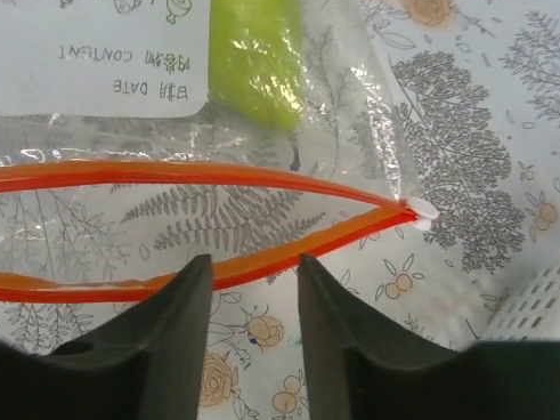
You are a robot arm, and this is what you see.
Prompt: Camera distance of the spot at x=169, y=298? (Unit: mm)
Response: around 102 mm

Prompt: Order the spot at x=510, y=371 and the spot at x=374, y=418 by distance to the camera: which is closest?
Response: the spot at x=510, y=371

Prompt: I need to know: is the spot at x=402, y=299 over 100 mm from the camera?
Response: yes

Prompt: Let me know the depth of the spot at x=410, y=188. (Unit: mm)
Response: around 257 mm

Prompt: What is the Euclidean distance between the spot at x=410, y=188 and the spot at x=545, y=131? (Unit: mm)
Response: around 91 mm

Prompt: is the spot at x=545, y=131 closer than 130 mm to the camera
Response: no

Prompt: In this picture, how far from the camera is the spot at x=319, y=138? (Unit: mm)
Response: around 254 mm

